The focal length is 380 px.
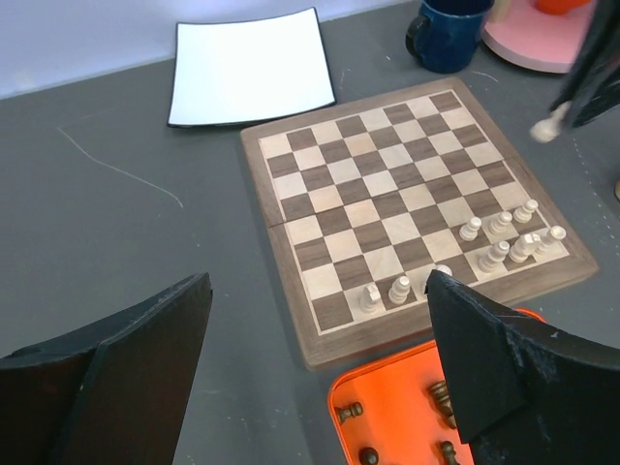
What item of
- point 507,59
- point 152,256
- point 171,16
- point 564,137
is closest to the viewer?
point 152,256

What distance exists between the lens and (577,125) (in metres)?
0.241

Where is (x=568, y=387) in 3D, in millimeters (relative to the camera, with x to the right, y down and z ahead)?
(43, 26, 63)

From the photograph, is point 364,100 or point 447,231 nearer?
point 447,231

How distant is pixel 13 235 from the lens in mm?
426

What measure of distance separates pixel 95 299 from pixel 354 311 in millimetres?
263

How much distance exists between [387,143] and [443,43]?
171 mm

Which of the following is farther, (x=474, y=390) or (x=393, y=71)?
(x=393, y=71)

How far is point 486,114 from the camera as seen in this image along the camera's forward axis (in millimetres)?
446

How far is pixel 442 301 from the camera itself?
0.425 feet

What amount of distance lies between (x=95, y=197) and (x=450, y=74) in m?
0.489

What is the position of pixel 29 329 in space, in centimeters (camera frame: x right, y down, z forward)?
(-28.4, 9.6, 37.2)

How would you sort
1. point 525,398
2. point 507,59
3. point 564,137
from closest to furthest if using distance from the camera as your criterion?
point 525,398
point 564,137
point 507,59

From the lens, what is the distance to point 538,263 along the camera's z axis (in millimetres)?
354

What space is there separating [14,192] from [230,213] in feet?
0.904

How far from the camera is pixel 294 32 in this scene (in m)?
0.551

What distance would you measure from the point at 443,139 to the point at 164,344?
0.402 meters

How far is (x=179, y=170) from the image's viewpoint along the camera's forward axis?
459 millimetres

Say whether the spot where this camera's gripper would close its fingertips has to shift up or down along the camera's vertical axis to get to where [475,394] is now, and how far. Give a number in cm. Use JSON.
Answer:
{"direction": "down", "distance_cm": 2.5}

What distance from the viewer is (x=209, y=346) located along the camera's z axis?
35.6cm

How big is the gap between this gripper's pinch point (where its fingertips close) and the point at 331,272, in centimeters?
21.1

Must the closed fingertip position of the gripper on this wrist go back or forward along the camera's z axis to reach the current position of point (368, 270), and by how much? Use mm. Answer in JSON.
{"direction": "forward", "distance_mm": 209}

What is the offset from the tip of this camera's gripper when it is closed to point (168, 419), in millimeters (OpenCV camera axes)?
(-43, 35, -41)

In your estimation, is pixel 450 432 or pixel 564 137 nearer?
pixel 450 432

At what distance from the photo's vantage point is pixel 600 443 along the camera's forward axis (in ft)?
0.197

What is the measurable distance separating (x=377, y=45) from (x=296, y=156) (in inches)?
10.11

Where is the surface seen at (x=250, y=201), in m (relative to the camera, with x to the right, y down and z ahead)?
(-0.074, -0.036, 0.432)
